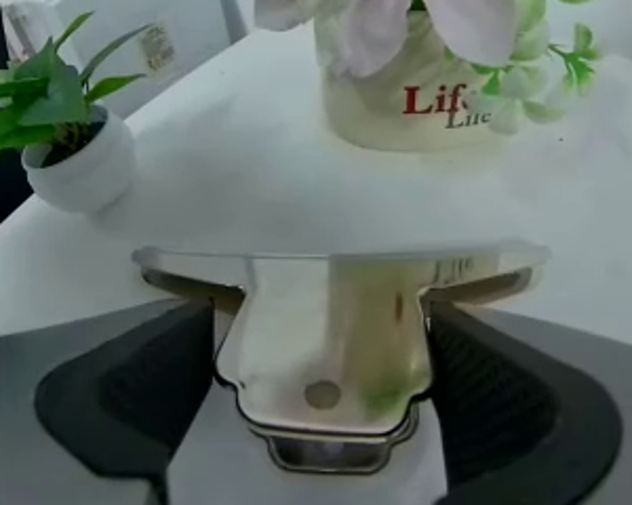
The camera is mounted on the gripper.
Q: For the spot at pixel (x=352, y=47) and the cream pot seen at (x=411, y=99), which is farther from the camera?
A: cream pot seen at (x=411, y=99)
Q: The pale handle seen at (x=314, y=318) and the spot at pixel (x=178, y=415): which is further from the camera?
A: Not in the image
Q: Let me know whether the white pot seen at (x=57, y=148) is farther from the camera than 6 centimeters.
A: Yep
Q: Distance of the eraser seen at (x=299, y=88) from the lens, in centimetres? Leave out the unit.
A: Not in this picture
